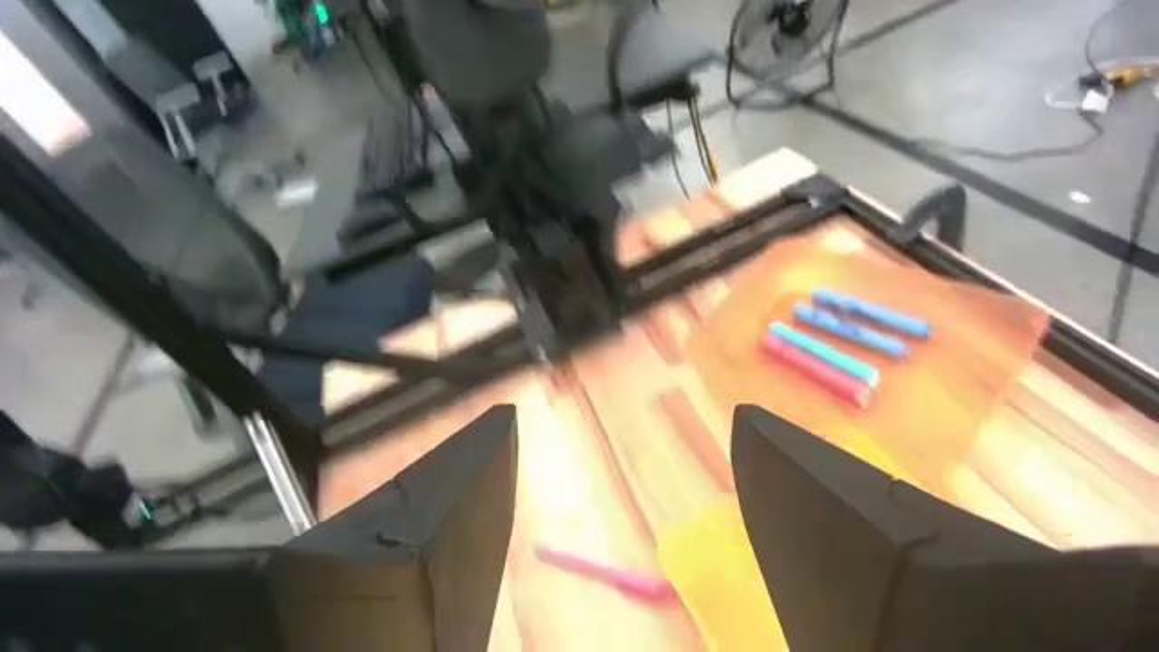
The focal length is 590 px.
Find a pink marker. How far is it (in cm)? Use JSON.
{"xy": [649, 589], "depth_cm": 48.3}
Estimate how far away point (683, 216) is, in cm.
84.4
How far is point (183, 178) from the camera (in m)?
1.499
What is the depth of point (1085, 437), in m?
0.458
